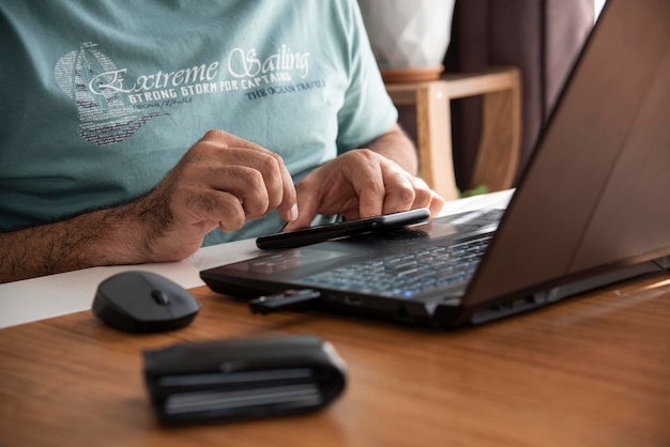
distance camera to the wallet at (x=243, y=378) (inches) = 31.3
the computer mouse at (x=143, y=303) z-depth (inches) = 37.5
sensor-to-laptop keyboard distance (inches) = 38.9
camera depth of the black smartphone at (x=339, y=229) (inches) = 45.3
